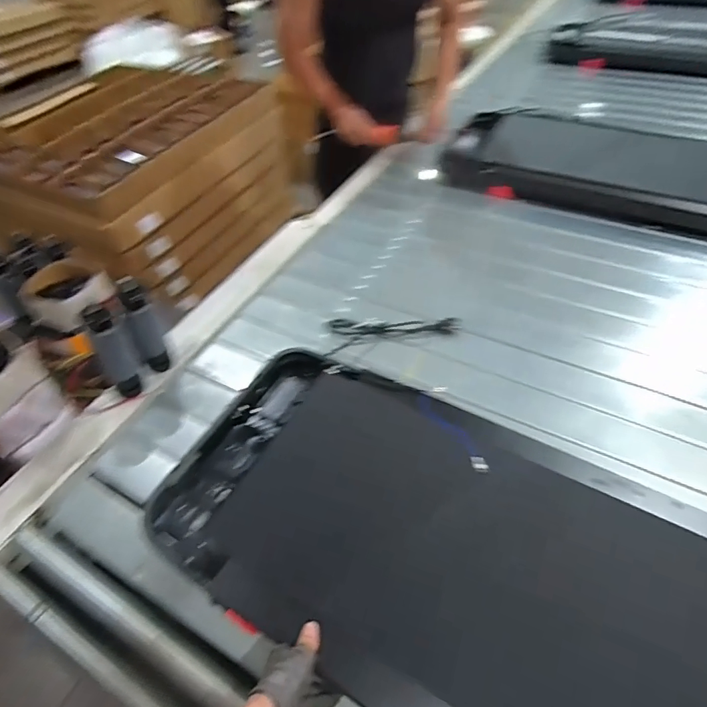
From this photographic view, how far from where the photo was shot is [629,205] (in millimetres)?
1404

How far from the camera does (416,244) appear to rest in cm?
132.9

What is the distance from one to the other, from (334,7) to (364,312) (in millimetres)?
1010

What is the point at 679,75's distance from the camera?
2.18 m

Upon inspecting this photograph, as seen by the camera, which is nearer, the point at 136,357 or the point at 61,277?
the point at 136,357

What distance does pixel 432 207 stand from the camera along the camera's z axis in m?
1.41

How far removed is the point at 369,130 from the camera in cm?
155.2

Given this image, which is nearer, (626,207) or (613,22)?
(626,207)

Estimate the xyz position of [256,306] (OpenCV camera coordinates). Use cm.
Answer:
(-25.6, -11.7, 116.1)

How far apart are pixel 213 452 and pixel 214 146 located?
1587 mm

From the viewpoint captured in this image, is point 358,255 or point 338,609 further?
point 358,255

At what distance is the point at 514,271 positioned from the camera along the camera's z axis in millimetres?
1228

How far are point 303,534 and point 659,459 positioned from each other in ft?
2.33

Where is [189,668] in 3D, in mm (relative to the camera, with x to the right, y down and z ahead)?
(-240, 460, 615)

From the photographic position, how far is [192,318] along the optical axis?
1080 millimetres

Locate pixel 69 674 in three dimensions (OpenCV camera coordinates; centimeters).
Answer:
(-80.1, 90.8, 115.4)

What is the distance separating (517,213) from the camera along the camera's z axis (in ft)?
4.42

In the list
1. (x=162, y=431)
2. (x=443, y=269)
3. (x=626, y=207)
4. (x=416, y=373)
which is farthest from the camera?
(x=626, y=207)

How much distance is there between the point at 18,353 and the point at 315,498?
0.60 meters

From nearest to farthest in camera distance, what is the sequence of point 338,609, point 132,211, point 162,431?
point 338,609, point 162,431, point 132,211

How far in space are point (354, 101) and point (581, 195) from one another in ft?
2.64

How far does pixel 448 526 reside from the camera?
73.4 centimetres

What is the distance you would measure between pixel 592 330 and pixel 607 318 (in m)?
0.05
